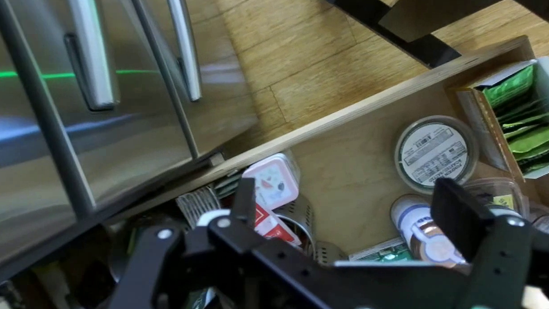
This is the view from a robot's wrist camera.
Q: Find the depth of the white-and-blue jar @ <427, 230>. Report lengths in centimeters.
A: 43.5 cm
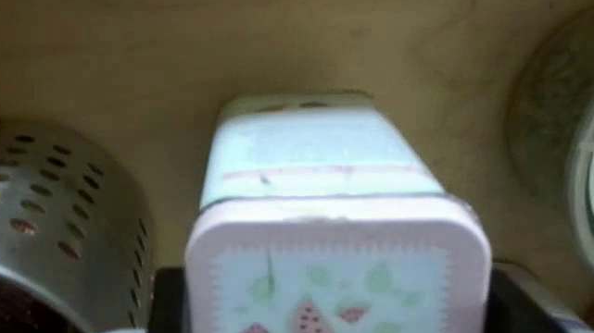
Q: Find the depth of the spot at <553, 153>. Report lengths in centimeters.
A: 26.6 cm
